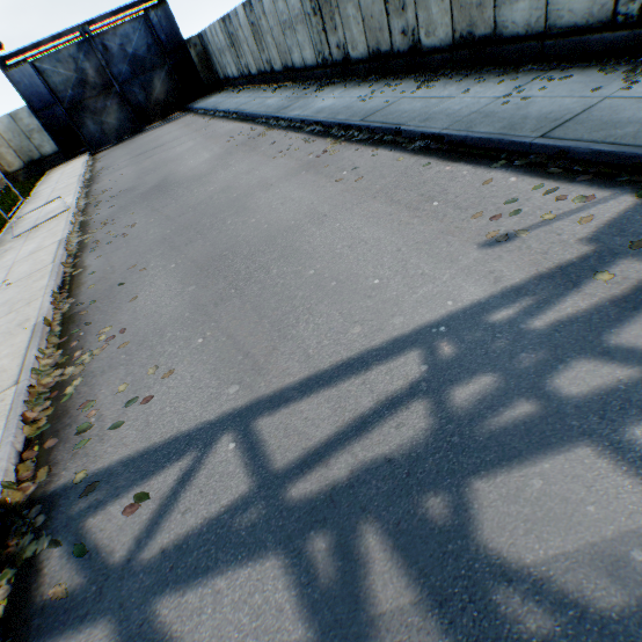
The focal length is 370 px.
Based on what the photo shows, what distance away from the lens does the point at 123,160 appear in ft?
61.3

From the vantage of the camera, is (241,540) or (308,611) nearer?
(308,611)

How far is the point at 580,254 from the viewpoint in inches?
145

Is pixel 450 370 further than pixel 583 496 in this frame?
Yes

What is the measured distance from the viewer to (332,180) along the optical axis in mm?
7292

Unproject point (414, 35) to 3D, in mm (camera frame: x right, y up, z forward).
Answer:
(2448, 7510, 9966)

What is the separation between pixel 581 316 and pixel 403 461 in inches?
76.3

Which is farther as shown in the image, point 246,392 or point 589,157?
point 589,157

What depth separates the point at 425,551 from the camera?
2.23 m

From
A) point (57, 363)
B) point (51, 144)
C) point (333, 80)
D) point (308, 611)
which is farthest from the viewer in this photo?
point (51, 144)

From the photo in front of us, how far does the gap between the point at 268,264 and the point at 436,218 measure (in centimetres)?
245

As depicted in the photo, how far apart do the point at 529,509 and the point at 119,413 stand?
13.0 feet

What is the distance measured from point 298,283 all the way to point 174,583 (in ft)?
11.2

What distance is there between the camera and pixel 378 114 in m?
8.93

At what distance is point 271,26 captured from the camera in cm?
1630

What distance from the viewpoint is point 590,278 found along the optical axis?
134 inches

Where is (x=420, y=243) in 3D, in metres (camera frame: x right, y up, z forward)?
(1.24, 0.96, 4.69)

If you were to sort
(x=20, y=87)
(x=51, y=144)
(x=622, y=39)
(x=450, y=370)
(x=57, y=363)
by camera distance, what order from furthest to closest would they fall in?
(x=51, y=144) → (x=20, y=87) → (x=622, y=39) → (x=57, y=363) → (x=450, y=370)

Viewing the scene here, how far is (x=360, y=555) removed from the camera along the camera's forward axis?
2314mm

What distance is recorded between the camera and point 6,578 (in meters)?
2.96

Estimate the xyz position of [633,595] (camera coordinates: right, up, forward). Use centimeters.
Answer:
(153, -135, 183)

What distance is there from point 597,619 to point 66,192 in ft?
64.6

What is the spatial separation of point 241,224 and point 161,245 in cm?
191
